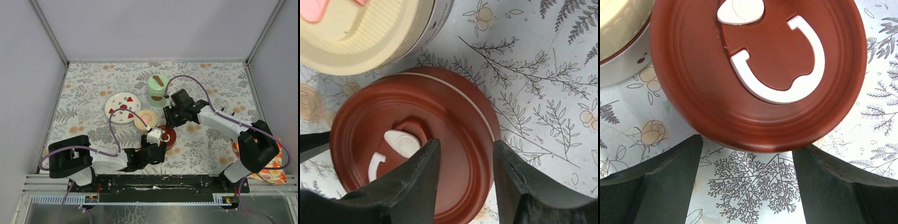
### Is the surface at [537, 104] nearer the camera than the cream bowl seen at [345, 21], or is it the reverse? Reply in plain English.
The cream bowl seen at [345, 21] is closer to the camera.

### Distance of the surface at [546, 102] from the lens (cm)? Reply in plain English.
It's 19.8 cm away.

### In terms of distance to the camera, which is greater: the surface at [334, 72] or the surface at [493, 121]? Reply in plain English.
The more distant is the surface at [493, 121].

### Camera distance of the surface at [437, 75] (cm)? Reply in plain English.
18.0 cm, roughly.

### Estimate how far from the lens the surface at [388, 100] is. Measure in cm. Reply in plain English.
16.4 cm from the camera.

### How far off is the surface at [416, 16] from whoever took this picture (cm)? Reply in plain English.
The depth is 14.3 cm.

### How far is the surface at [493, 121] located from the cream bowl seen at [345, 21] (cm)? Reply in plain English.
Approximately 11.4 cm.

